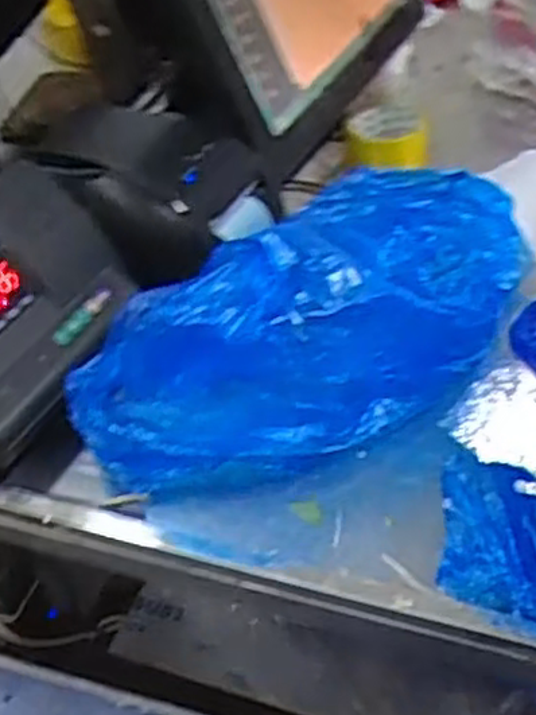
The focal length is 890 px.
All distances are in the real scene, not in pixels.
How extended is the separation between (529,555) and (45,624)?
1.845ft

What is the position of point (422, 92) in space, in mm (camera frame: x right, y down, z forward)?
(192, -331, 1193)

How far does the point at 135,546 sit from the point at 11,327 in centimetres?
22.6

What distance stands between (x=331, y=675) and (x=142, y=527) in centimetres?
56.0

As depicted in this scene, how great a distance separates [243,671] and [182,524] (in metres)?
0.593

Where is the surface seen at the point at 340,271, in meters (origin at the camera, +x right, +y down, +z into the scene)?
(0.050, -0.060, 0.648)

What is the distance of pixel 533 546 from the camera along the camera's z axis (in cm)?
58.9

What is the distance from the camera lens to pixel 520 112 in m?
1.117

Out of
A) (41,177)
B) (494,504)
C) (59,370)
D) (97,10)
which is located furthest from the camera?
(97,10)

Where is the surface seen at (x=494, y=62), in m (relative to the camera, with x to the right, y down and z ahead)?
(0.268, -0.347, 1.136)

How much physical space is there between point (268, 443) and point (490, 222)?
1.115 ft

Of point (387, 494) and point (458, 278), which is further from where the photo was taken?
point (458, 278)

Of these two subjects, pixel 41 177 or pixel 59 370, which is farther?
pixel 41 177

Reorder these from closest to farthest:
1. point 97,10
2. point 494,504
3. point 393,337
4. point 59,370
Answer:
point 494,504 < point 393,337 < point 59,370 < point 97,10

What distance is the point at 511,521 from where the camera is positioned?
1.972 feet

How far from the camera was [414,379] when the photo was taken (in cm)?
72.3

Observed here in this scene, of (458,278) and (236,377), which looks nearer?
(236,377)

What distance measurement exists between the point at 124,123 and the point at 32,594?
48.0 centimetres

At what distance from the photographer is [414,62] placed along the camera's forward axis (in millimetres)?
1190

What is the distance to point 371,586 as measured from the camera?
603 mm

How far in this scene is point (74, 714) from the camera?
31.01 inches

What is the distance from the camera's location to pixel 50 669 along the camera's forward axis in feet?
2.720

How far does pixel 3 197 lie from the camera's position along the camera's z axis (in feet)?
2.569
